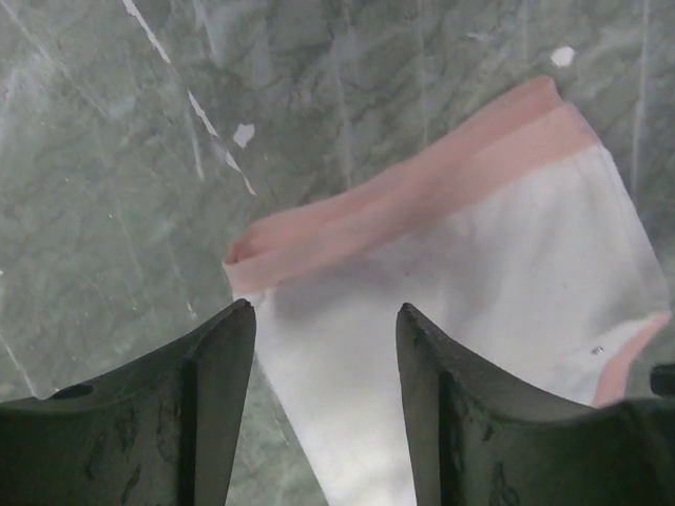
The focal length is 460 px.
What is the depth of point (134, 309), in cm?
18.6
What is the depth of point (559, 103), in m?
0.152
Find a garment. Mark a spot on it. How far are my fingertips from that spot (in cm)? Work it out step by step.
Where the fingertips would meet: at (323, 309), depth ≈ 14.9 cm
Garment: at (490, 232), depth ≈ 16.5 cm
Forward = object depth - fingertip depth = 16.5 - 14.9 = 1.6 cm
Right of the fingertips ≈ 6.0 cm
Down from the fingertips ≈ -2.6 cm
Straight-line distance = sqrt(forward^2 + right^2 + down^2) = sqrt(1.6^2 + 6.0^2 + (-2.6)^2) = 6.7 cm
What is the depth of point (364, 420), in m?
0.200
